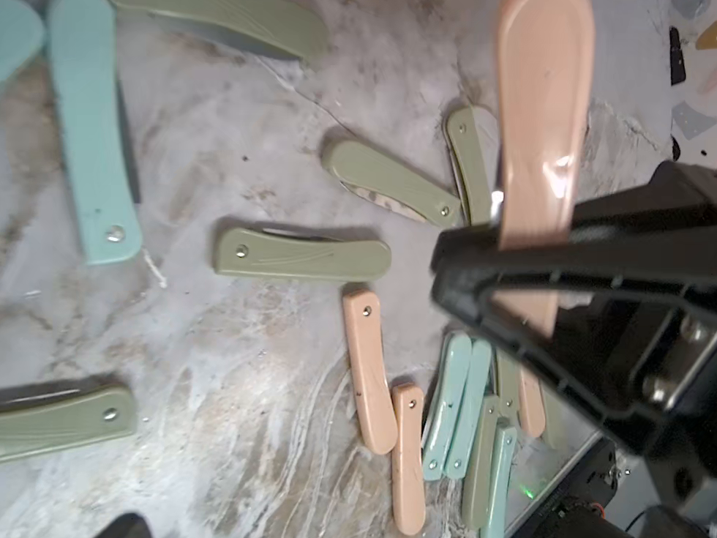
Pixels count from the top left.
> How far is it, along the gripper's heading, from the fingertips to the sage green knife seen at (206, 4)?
Estimated 16.5 centimeters.
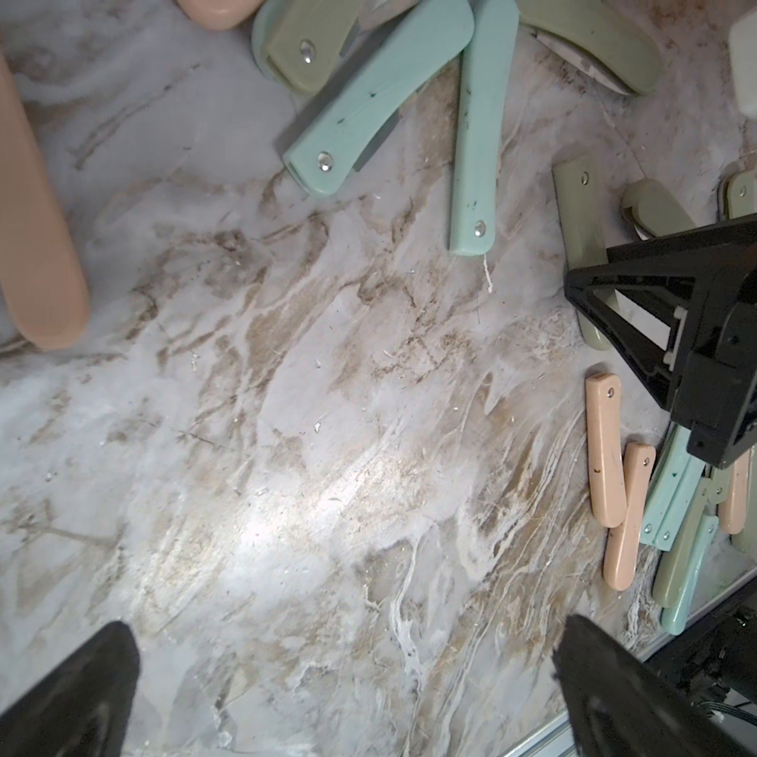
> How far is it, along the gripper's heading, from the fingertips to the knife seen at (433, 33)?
Estimated 14.8 centimeters.
